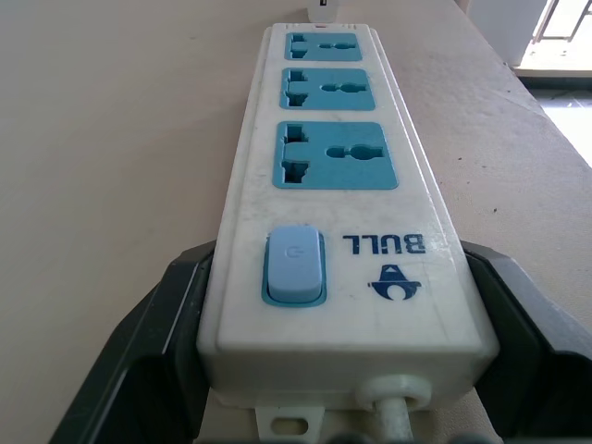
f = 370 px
**Question:** i need the depth for pixel [543, 241]
[a] 126 millimeters
[b] 83 millimeters
[c] 55 millimeters
**Answer:** [a]

**Question:** Which of these is closer to the viewer: pixel [246, 160] or pixel [496, 425]?
[a] pixel [246, 160]
[b] pixel [496, 425]
**Answer:** [b]

**Question:** Give me the depth of the power strip at [338, 185].
[a] 94 millimeters
[b] 154 millimeters
**Answer:** [a]

**Question:** Depth reading at pixel [376, 302]?
[a] 316 millimeters
[b] 667 millimeters
[c] 149 millimeters
[d] 71 millimeters
**Answer:** [d]

**Question:** Depth to pixel [293, 413], please.
[a] 158 millimeters
[b] 81 millimeters
**Answer:** [b]

**Question:** What is the true 3D distance from pixel [376, 302] to the power strip at [338, 185]?
[a] 35 millimeters
[b] 318 millimeters
[c] 73 millimeters
[d] 152 millimeters
**Answer:** [a]

**Question:** Between pixel [496, 425] and pixel [333, 325], how far is it?
[a] 18 millimeters
[b] 38 millimeters
**Answer:** [b]

**Question:** How far into the scene is pixel [333, 325], counting from the camera?
[a] 67 millimeters
[b] 324 millimeters
[c] 148 millimeters
[d] 31 millimeters
**Answer:** [a]

